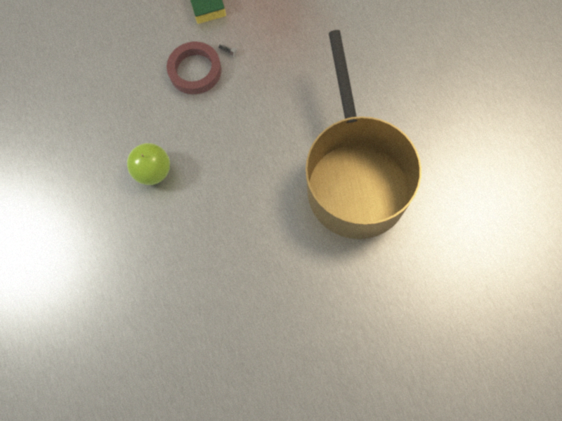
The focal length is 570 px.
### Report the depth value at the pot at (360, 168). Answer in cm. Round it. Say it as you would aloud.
one hundred eleven centimetres

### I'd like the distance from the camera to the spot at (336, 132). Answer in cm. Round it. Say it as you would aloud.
one hundred six centimetres

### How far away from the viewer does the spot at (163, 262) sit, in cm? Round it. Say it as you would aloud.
one hundred eight centimetres

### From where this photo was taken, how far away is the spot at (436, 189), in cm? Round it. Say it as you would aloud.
one hundred ten centimetres

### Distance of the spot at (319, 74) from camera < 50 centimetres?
no

